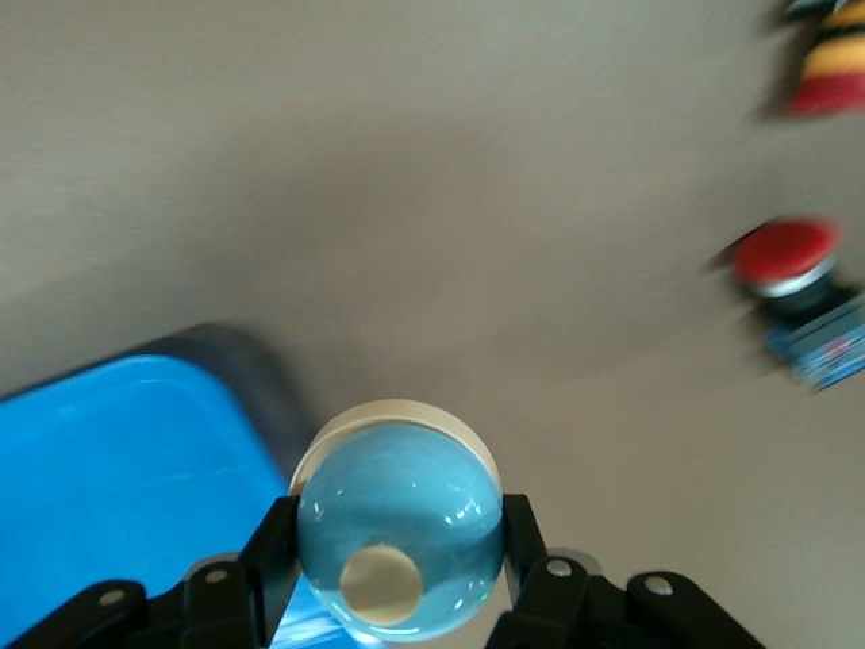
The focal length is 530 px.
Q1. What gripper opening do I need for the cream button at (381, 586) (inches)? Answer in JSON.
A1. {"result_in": 0.8}

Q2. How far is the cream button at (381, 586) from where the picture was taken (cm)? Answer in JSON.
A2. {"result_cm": 12.2}

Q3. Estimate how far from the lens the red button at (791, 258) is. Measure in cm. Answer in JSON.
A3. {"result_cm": 22.4}

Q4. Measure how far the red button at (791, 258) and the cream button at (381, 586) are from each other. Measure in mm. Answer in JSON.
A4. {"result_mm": 215}

